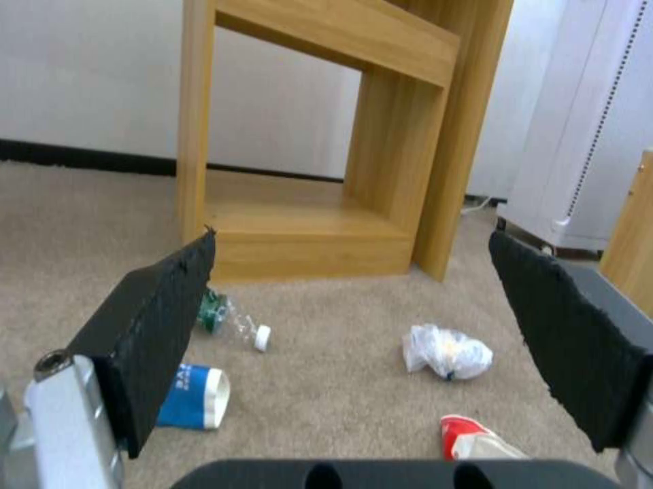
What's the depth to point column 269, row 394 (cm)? approximately 51.1 cm
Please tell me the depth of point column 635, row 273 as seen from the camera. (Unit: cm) approximately 105.2 cm
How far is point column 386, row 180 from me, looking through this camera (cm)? approximately 101.4 cm
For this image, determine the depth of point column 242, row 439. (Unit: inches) approximately 17.6 in
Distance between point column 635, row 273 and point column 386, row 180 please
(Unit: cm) approximately 83.3 cm
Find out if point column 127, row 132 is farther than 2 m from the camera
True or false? false
